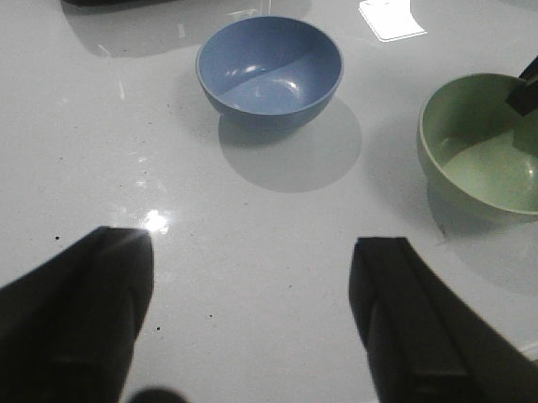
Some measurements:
Q1. In a left-right mirrored copy of this photo, which side shows the green bowl located at (487, 156), right or left?
A) left
B) right
A1. A

Q2. If the robot shifts sideways to the camera's right, does it go away from or toward the green bowl located at (487, 156)?
A) toward
B) away from
A2. A

